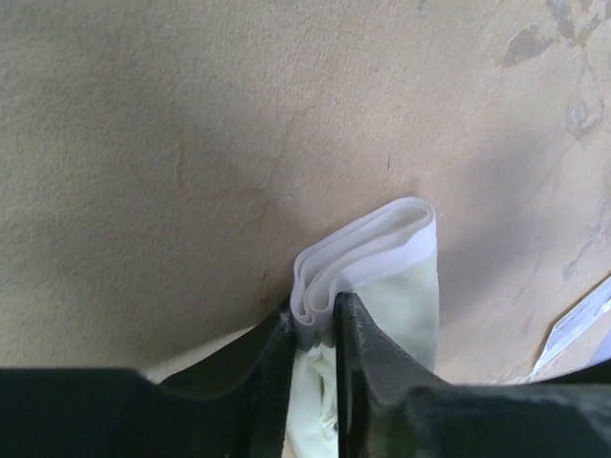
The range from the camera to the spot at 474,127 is 6.4 in.
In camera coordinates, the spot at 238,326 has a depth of 5.6 in.
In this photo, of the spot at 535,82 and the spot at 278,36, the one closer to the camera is the spot at 278,36.
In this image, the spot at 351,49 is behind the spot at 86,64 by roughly 1.2 in.
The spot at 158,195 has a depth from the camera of 4.1 in.
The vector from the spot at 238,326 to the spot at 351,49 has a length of 3.7 in.
